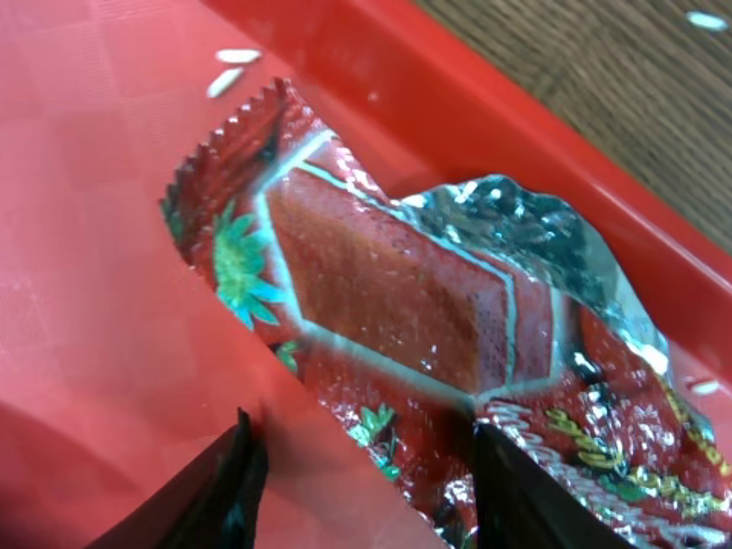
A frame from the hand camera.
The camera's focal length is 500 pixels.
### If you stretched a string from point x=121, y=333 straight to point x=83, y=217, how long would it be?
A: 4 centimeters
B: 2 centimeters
B

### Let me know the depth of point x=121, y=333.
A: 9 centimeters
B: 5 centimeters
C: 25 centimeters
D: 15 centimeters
A

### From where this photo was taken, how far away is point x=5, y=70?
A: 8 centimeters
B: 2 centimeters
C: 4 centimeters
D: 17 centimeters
A

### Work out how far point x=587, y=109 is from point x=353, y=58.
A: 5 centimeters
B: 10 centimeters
A

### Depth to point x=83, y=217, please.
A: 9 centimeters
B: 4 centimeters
A

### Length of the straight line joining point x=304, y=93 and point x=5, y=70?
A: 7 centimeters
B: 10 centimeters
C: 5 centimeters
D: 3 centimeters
C

